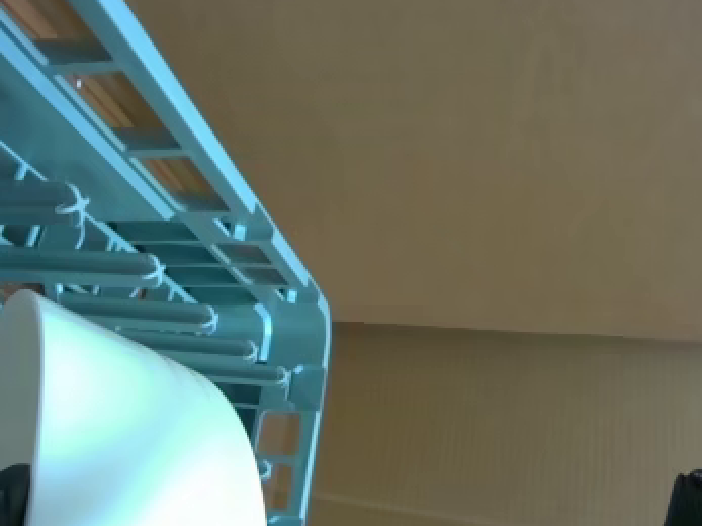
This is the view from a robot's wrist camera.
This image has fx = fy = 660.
Query: between point [79, 264] and point [336, 67] which is further from camera
Answer in JSON.
Result: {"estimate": "point [336, 67]"}
Query: Next: point [630, 421] or point [98, 85], which is closer to the camera? Answer in JSON.
Result: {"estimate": "point [98, 85]"}
Query: Depth to point [531, 5], please. (Unit: cm) Answer in JSON.
Result: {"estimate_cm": 26.9}
